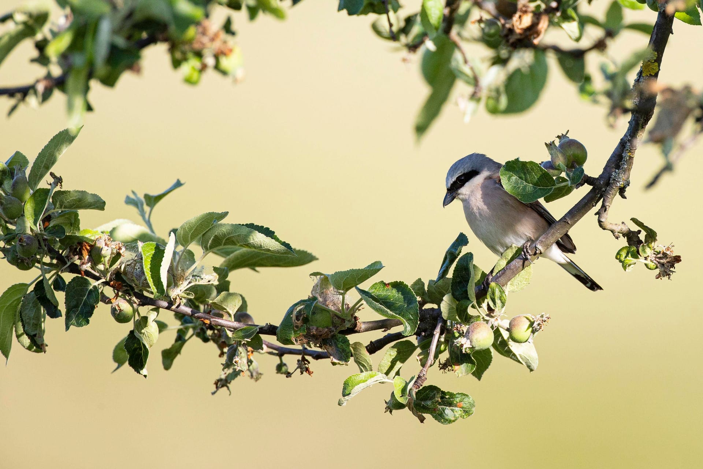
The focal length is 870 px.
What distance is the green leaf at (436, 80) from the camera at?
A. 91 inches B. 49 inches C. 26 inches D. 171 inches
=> C
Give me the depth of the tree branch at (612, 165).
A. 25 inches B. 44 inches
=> A
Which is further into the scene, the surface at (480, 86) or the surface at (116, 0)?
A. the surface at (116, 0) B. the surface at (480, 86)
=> B
